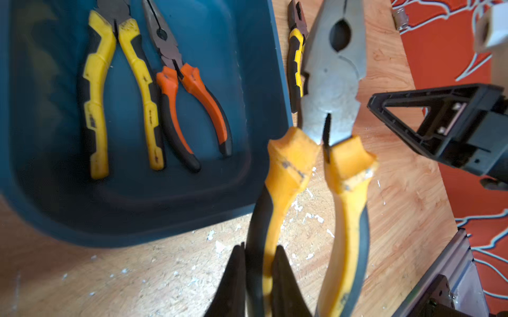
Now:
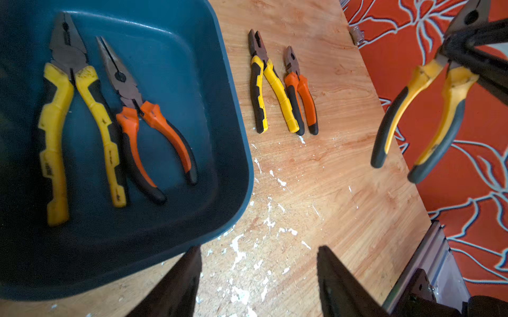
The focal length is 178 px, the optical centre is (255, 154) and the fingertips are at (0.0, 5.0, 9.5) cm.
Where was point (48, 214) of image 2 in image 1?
[91, 166]
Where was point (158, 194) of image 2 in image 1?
[193, 161]
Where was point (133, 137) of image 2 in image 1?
[172, 99]
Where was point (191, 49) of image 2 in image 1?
[231, 13]
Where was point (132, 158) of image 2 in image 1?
[171, 120]
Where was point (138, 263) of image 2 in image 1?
[171, 228]
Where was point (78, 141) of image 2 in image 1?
[118, 97]
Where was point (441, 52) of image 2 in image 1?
out of view
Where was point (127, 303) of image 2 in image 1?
[159, 265]
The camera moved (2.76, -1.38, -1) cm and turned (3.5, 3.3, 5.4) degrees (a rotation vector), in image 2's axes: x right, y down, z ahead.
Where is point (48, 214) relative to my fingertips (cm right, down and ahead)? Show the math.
Match in image 1: (91, 166)
Lens distortion: small
With the camera's turn undone = (91, 166) rotated by (-3.5, -3.3, -5.4) degrees = (72, 195)
Shift in x = 72 − 48 = 24 px
Pixels from centre = 72 − 255 = -183 px
Depth = (focal length × move right − pixels from centre × move ahead) / shift = (178 × 2.76 − (-183) × (-1)) / 24 = (491.28 − 183) / 24 = 308.28 / 24 = 12.8 cm
Right of the camera ≈ -15.0 cm
Down from the camera ≈ 4.1 cm
From the fingertips = (right, down, depth) − fingertips = (-15.0, 4.1, 12.8) − (0.0, 5.0, 9.5) = (-15.0, -0.9, 3.3) cm
Between the fingers? no
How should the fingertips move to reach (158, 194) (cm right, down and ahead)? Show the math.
Match in image 1: (193, 161)
Lens distortion: small
With the camera's turn undone = (193, 161) rotated by (-3.5, -3.3, -5.4) degrees = (182, 179)
Shift in x = 182 − 158 = 24 px
Pixels from centre = 182 − 255 = -73 px
Depth = (focal length × move right − pixels from centre × move ahead) / shift = (178 × 2.76 − (-73) × (-1)) / 24 = (491.28 − 73) / 24 = 418.28 / 24 = 17.4 cm
Right of the camera ≈ -9.6 cm
Down from the camera ≈ 3.7 cm
From the fingertips = (right, down, depth) − fingertips = (-9.6, 3.7, 17.4) − (0.0, 5.0, 9.5) = (-9.6, -1.3, 7.9) cm
Between the fingers? no
